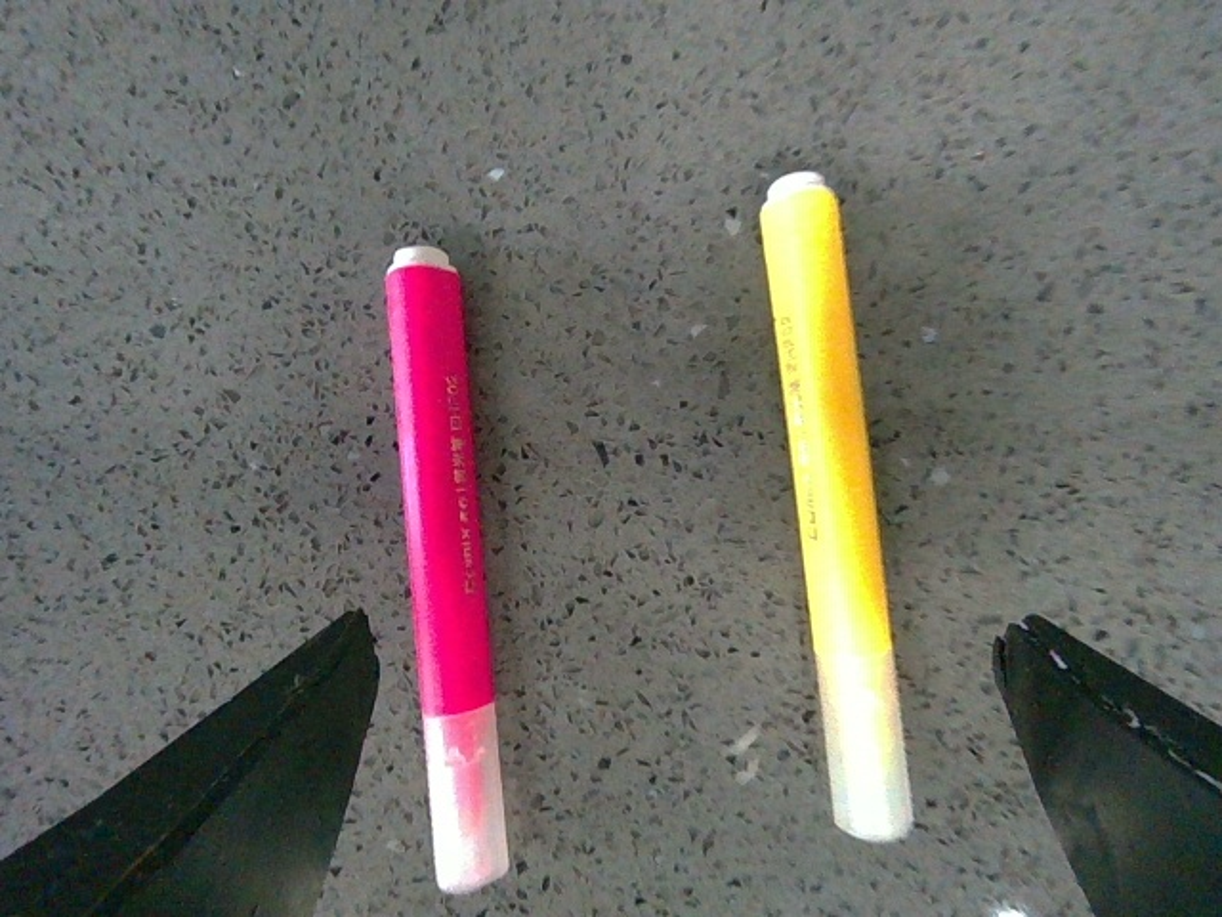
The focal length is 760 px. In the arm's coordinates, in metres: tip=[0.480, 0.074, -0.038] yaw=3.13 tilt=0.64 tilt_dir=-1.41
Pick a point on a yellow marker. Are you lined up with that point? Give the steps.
Yellow marker: at (799, 218)
Spot straight below the gripper: (684, 606)
Error right in the picture ≈ 0.022 m
Error up in the picture ≈ 0.075 m
Picture right, in the arm's axes = (cos(yaw), sin(yaw)) = (cos(3.13), sin(3.13)) = (-1.000, 0.012)
Picture up, in the arm's axes = (-sin(yaw), cos(yaw)) = (-0.012, -1.000)
Move = error right · picture right + error up · picture up = 0.022 · (-1.000, 0.012) + 0.075 · (-0.012, -1.000) = (-0.023, -0.075) m
New position = tip + move = (0.480, 0.074) + (-0.023, -0.075) = (0.457, -0.001) m
Distance to move = √((-0.023)² + (-0.075)²) = 0.078 m
Lined up (within 0.02 m)? 0.078 ≥ 0.02, so no
